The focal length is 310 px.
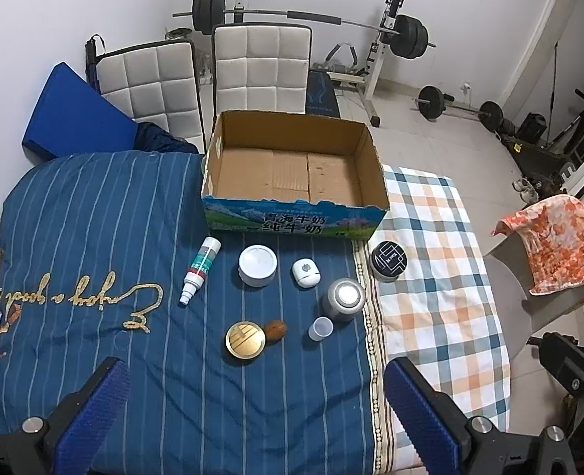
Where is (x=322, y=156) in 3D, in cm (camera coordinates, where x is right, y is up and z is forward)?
(7.3, 18.9, 70.5)

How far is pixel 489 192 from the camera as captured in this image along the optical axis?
187.2 centimetres

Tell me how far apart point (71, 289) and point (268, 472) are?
0.47 m

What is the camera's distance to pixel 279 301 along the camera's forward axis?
517mm

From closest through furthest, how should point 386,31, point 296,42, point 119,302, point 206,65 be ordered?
point 119,302
point 296,42
point 386,31
point 206,65

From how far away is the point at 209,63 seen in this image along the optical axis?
1.89m

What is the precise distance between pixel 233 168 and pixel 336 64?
1.88 m

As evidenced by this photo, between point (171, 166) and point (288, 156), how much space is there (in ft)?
0.87

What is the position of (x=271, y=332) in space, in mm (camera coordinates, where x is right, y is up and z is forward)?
(-31, -149, 466)

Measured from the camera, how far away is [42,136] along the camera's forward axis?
565 millimetres

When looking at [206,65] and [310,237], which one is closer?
[310,237]

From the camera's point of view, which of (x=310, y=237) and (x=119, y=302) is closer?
(x=119, y=302)

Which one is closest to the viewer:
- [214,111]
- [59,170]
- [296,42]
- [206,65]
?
[59,170]

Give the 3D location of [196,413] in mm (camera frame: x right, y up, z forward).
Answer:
(-140, -266, 394)

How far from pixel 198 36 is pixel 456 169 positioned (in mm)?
1960

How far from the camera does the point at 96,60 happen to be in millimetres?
771

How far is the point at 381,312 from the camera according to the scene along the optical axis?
0.53 m

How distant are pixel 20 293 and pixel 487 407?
0.95 m

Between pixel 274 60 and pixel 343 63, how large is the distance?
123.6 cm

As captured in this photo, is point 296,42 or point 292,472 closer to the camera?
point 292,472

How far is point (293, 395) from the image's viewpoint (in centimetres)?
43.4

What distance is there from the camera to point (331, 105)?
1.75 meters

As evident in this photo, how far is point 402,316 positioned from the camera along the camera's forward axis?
53.3 cm
